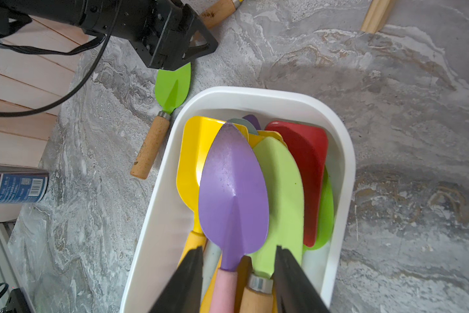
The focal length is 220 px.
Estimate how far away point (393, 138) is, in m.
0.183
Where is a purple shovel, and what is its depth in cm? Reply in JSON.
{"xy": [232, 187], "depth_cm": 15.6}
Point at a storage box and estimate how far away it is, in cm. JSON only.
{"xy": [223, 103], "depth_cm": 21.6}
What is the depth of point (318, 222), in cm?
17.7
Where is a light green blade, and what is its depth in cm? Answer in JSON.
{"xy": [173, 81], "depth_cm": 32.0}
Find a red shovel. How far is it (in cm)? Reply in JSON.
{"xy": [306, 138], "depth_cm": 18.6}
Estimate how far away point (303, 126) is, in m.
0.190
